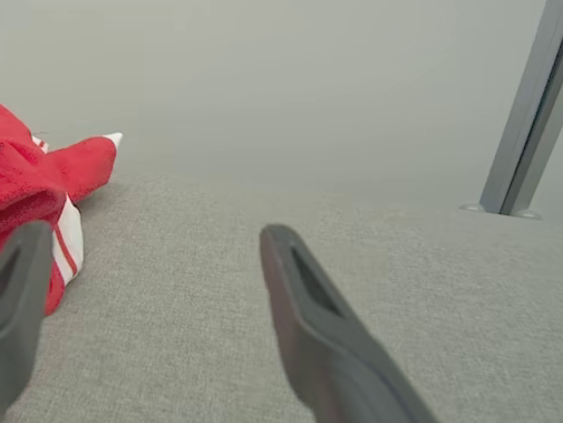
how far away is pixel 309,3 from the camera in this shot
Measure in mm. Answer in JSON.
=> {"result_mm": 680}
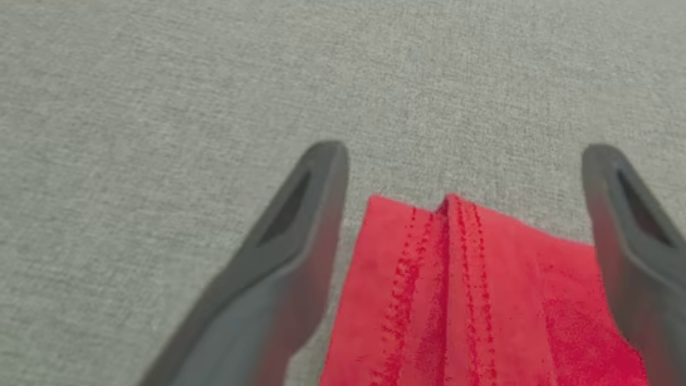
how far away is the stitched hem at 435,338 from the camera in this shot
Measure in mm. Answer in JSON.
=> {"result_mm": 150}
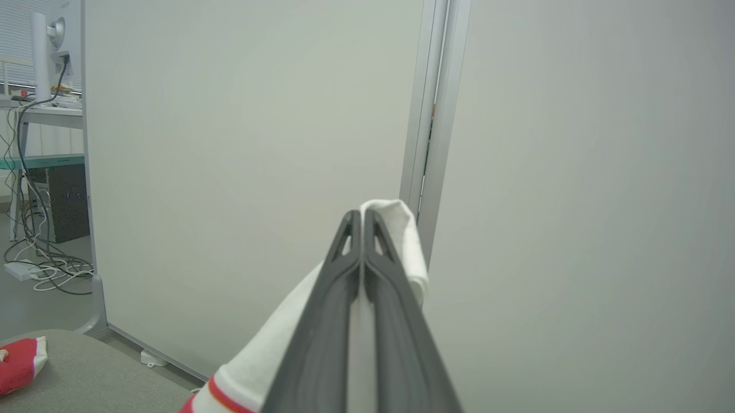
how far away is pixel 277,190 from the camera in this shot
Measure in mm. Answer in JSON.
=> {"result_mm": 606}
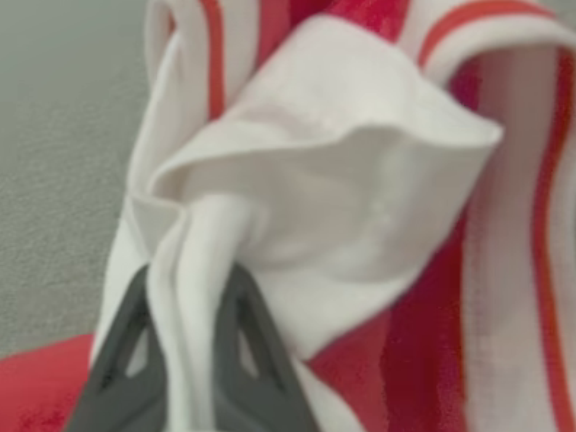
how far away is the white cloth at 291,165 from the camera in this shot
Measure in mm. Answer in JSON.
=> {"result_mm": 91}
